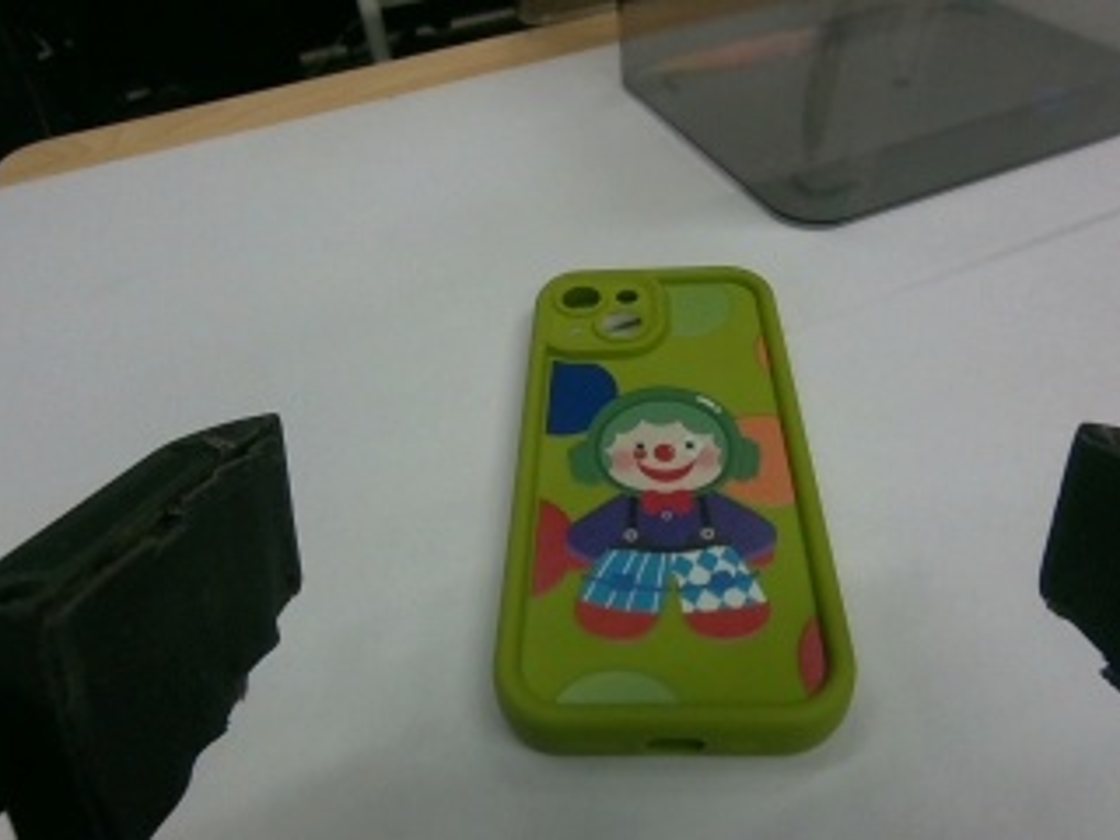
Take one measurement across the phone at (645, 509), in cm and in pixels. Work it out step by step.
True span ≈ 7.4 cm
Opposite edges: (516, 509), (820, 509)
Span in pixels = 820 − 516 = 304 px
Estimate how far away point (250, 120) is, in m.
0.41
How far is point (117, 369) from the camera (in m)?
0.25
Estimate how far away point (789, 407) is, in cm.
20.7
